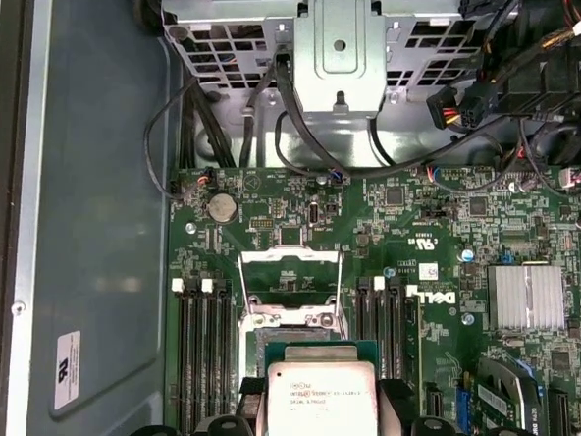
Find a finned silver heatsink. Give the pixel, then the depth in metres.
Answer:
(528, 296), 0.253 metres

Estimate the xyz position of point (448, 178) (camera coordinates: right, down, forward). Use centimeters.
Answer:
(11.3, -2.8, 27.6)

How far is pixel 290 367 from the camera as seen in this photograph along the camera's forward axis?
14.7cm

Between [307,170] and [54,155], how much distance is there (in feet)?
0.546

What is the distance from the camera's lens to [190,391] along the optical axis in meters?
0.266

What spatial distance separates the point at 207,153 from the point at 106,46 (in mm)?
114

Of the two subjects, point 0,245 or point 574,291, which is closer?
point 0,245

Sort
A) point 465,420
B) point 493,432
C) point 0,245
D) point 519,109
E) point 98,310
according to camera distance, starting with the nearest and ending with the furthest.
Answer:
point 493,432 → point 0,245 → point 98,310 → point 519,109 → point 465,420

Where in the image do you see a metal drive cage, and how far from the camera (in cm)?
(337, 45), 20.8 cm

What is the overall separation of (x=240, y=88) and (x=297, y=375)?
223 mm

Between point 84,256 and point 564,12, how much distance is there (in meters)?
0.250

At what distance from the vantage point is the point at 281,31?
22.1 centimetres

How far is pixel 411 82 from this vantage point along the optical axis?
0.286 m

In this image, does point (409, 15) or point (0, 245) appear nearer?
point (0, 245)

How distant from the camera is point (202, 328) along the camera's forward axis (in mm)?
272

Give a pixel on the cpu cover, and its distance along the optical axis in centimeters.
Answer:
(290, 279), 27.4 centimeters

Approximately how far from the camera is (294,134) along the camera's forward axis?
0.300 m

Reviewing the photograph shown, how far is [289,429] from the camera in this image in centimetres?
14.2

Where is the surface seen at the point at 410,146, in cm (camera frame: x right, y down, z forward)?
(9.1, -5.4, 29.3)

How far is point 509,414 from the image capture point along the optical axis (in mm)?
196
